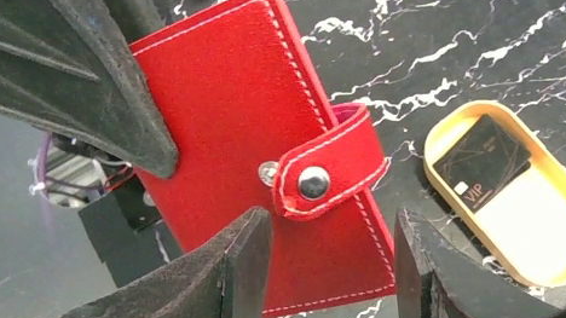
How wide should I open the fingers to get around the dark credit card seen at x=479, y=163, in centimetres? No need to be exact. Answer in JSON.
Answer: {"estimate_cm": 8}
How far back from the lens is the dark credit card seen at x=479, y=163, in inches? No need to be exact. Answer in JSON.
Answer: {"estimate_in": 20}
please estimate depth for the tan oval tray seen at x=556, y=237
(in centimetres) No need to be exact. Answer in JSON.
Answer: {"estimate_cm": 51}
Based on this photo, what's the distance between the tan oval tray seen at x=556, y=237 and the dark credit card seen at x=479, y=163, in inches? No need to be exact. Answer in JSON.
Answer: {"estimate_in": 4}
